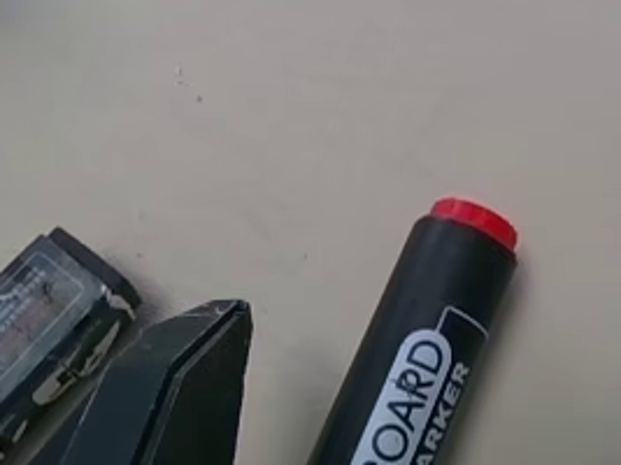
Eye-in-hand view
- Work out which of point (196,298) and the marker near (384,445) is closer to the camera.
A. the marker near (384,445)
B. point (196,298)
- A. the marker near (384,445)
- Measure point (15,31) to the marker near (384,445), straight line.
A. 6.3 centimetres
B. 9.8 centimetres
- B. 9.8 centimetres
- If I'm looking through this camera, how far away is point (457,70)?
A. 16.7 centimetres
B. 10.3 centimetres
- A. 16.7 centimetres
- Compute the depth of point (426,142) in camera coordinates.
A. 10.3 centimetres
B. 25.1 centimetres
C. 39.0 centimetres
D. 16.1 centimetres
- D. 16.1 centimetres
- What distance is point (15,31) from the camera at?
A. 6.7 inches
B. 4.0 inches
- A. 6.7 inches
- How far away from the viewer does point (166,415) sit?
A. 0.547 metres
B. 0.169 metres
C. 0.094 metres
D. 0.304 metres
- C. 0.094 metres
